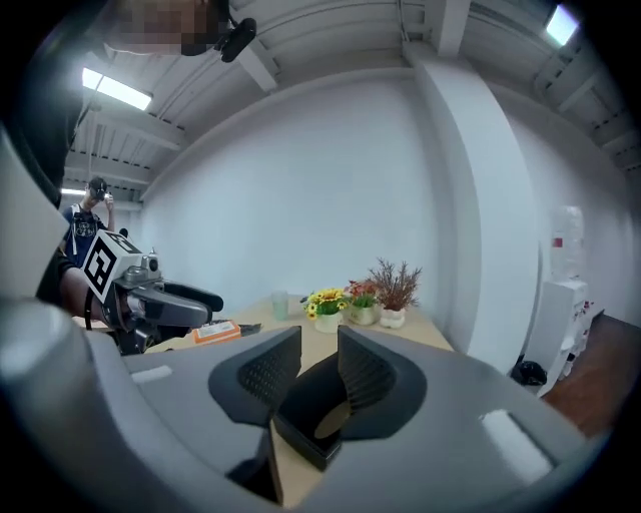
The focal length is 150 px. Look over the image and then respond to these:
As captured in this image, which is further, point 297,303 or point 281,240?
point 281,240

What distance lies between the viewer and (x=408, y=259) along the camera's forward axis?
0.89 metres

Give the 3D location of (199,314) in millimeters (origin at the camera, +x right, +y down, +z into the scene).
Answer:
(-136, 67, 137)

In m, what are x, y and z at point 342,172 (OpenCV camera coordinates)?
(0.151, -0.579, 0.985)

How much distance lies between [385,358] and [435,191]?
1158 millimetres

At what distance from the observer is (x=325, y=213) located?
3.364 ft

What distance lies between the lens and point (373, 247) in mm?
948

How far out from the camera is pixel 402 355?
0.06 metres

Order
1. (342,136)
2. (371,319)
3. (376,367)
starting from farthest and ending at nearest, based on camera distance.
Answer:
(342,136)
(371,319)
(376,367)

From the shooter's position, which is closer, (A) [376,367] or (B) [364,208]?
(A) [376,367]

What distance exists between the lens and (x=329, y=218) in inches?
40.09

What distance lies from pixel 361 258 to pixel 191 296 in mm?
909

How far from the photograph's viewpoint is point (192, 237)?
1404 mm

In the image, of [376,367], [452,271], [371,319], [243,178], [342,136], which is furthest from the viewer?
[243,178]

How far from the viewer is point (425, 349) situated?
0.06 m

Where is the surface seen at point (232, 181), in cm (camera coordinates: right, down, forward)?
(-83.6, -69.7, 124.2)

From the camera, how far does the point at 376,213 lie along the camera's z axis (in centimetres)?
93.9

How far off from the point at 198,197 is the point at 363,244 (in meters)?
1.82

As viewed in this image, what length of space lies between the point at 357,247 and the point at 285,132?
3.807 ft

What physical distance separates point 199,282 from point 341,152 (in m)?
1.82

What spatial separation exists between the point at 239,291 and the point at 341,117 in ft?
5.50

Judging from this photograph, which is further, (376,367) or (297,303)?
(297,303)

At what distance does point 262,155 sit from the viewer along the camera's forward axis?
1154 millimetres
